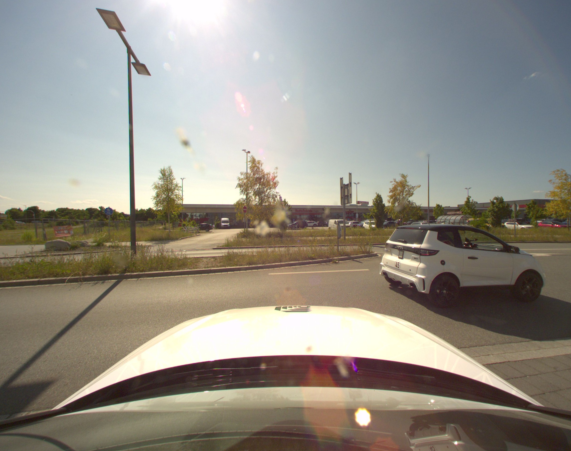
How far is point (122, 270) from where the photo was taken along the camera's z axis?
630 centimetres

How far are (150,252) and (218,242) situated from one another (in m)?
7.94

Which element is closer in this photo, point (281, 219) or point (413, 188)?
point (413, 188)

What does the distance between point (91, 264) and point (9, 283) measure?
1516mm

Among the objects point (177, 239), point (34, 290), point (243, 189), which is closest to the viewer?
point (34, 290)

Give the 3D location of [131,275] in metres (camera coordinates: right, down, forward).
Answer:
(-4.17, 1.34, 6.02)

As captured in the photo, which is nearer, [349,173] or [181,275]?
[181,275]

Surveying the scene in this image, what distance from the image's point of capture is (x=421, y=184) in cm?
2188

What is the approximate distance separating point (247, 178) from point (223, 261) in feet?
51.1

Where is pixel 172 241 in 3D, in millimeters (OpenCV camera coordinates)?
(-8664, 1204, 16948)

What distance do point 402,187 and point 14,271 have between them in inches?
1011

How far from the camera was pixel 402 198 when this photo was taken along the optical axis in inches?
864

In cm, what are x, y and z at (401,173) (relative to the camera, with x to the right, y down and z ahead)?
(1250, -550, 2300)

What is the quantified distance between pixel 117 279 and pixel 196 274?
1.96 meters

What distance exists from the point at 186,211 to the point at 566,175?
70.0 m

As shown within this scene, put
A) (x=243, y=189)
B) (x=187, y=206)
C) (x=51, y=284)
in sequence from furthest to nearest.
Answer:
(x=187, y=206), (x=243, y=189), (x=51, y=284)

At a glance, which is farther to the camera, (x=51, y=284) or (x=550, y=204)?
(x=550, y=204)

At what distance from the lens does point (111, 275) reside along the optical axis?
19.4ft

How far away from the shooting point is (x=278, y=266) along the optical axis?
698 cm

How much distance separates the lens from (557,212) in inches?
921

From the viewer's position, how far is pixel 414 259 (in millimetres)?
3806

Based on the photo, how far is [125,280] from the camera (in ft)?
18.9

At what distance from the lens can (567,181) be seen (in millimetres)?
21922
